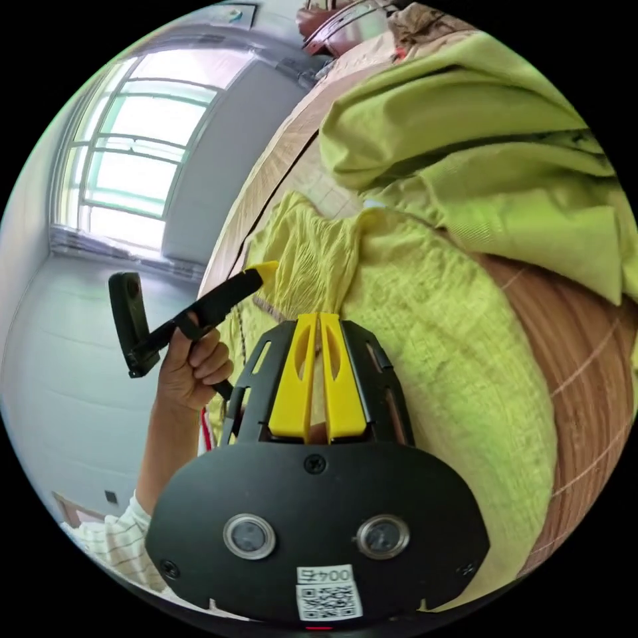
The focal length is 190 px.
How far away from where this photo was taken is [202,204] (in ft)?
5.835

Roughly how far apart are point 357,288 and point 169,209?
9.428ft

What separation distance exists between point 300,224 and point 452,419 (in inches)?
11.92

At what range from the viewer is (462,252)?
11.9 centimetres

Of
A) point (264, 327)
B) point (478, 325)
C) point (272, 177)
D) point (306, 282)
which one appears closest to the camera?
point (478, 325)

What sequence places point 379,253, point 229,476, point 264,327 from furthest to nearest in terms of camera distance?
point 264,327 > point 379,253 > point 229,476

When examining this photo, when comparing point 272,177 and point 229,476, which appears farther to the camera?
point 272,177

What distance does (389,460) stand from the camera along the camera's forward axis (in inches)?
1.75

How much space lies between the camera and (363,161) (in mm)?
145

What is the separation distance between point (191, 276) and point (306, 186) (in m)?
2.992

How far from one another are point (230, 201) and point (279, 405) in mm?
2676

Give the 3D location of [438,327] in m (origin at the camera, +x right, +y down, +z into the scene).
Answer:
(0.086, 0.001, 0.119)

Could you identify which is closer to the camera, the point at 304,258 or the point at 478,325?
the point at 478,325

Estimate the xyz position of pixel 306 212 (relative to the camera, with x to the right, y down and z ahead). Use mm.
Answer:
(-23, -173, 254)

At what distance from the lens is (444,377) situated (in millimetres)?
115

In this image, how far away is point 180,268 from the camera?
231.4 centimetres

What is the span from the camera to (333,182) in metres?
0.274

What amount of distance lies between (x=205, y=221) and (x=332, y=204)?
8.534 feet

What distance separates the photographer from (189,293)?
8.322ft

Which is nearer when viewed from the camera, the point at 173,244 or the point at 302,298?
the point at 302,298

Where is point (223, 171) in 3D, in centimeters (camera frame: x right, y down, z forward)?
(-113.9, -180.3, 155.1)

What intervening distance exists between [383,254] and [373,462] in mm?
168

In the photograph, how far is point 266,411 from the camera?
6.5cm
